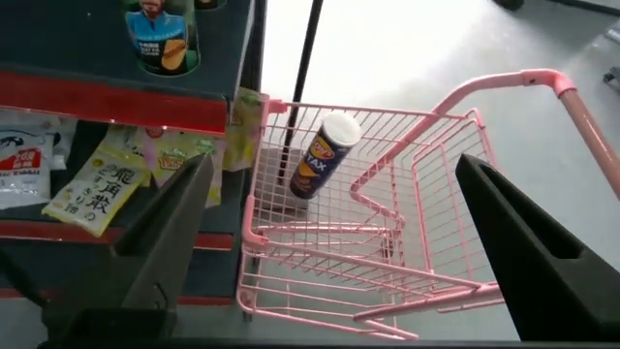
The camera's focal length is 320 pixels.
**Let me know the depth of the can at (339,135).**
519 mm

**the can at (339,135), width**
59 mm

